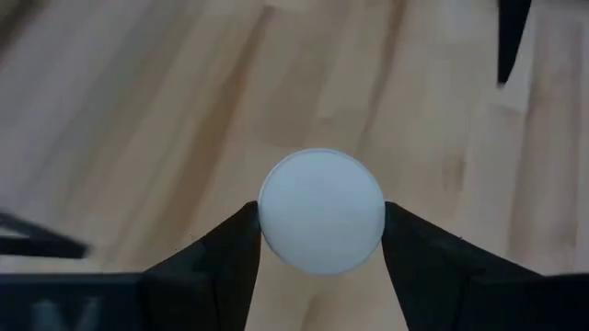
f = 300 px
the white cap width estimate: 0.043 m
